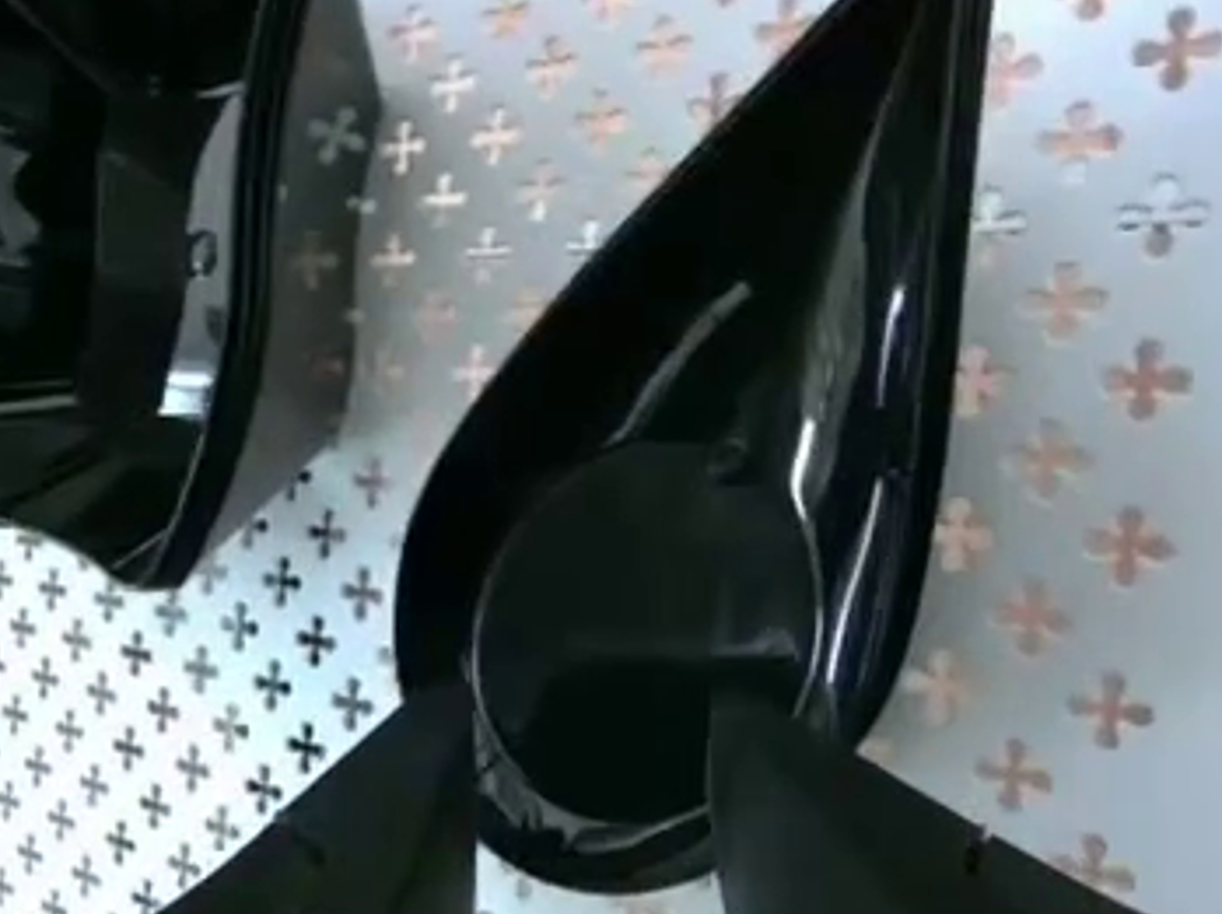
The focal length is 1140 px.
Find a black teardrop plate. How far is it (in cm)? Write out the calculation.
Position in the image: (670, 530)
Endpoints: (595, 259), (931, 518)
Span in pixels = √((931 - 595)² + (518 - 259)²) = 424 px
True span ≈ 4.3 cm
Depth = focal length · true span / span in pixels = 1140 · 4.3 / 424 = 11.6 cm
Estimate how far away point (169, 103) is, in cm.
18.0
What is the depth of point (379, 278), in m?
0.163
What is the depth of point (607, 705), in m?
0.120
